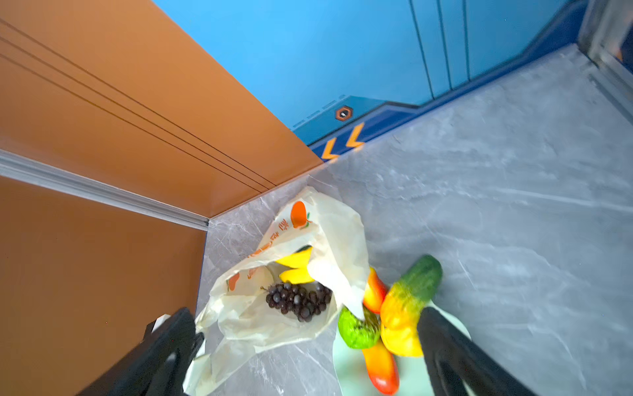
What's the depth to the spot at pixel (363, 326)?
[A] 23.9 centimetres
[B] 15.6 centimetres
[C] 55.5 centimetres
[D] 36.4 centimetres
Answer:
[D] 36.4 centimetres
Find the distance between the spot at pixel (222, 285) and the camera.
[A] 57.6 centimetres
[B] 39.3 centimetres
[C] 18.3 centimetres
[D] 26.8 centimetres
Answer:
[B] 39.3 centimetres
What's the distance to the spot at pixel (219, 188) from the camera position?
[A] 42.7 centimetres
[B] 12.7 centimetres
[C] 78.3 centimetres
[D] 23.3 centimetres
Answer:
[C] 78.3 centimetres
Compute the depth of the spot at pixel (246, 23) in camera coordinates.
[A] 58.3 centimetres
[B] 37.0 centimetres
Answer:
[B] 37.0 centimetres
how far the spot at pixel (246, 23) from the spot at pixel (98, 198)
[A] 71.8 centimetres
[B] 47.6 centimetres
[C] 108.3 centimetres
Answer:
[A] 71.8 centimetres
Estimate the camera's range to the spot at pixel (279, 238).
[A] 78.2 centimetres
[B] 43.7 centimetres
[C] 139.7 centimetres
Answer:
[B] 43.7 centimetres
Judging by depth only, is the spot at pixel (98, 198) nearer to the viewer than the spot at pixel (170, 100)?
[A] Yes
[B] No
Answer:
[B] No
